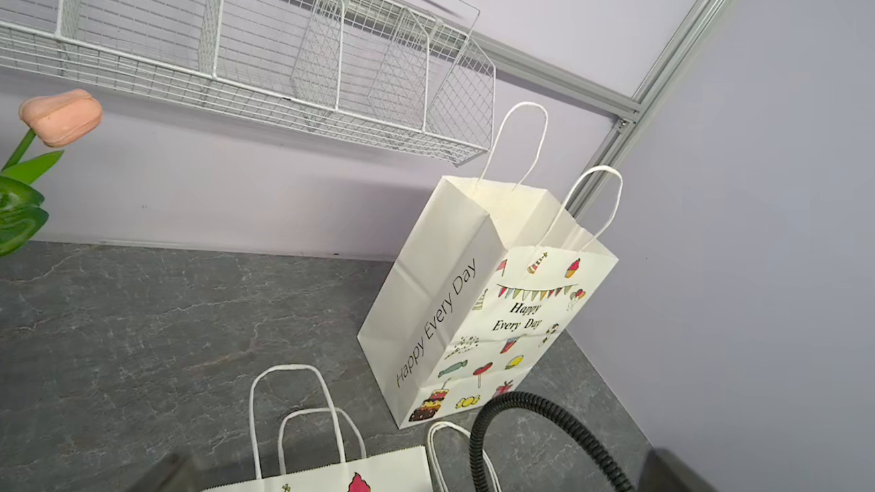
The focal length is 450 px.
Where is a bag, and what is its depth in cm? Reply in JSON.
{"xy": [499, 270], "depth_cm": 47.1}
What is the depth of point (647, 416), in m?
0.786
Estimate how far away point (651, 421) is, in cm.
78.0
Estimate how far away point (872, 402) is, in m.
0.569
